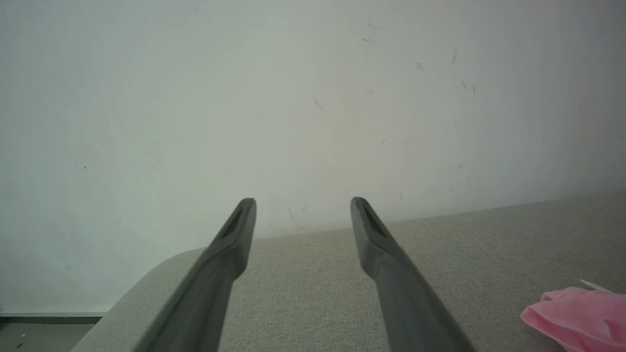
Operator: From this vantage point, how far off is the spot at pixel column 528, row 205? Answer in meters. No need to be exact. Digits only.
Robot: 0.36
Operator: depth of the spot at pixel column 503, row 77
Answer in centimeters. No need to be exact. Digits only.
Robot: 44
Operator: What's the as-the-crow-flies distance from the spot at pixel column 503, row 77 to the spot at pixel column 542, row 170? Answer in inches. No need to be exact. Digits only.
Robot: 9
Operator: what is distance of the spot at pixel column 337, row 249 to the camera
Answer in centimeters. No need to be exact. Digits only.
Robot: 38
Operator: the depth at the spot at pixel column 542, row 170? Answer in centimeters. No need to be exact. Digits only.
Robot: 49
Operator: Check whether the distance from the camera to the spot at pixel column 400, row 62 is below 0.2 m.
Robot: No
